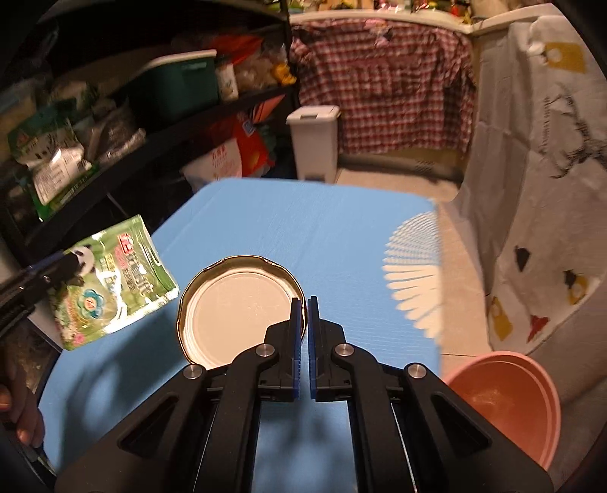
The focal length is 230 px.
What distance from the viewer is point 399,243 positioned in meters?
0.30

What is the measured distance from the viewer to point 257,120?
775 mm

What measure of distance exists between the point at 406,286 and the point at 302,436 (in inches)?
7.51

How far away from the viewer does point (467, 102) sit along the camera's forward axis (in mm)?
654

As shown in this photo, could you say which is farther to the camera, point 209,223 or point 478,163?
point 478,163

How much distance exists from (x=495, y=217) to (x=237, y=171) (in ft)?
2.73

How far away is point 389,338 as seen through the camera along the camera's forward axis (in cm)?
20.4

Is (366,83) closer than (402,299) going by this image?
No

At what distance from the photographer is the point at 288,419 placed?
0.16 meters

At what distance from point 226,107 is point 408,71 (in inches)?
30.23

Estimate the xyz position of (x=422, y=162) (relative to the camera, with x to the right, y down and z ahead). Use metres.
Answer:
(0.613, -0.448, 1.033)

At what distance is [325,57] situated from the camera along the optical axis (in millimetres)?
762

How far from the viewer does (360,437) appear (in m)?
0.04

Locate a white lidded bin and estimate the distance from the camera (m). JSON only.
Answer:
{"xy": [312, 144], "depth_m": 0.892}

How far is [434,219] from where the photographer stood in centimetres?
33.1

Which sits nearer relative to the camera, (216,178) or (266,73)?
(216,178)

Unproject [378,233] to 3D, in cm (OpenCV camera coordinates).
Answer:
(10.6, -2.2, 31.7)

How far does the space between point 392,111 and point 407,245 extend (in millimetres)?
861

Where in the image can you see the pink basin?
(504,402)
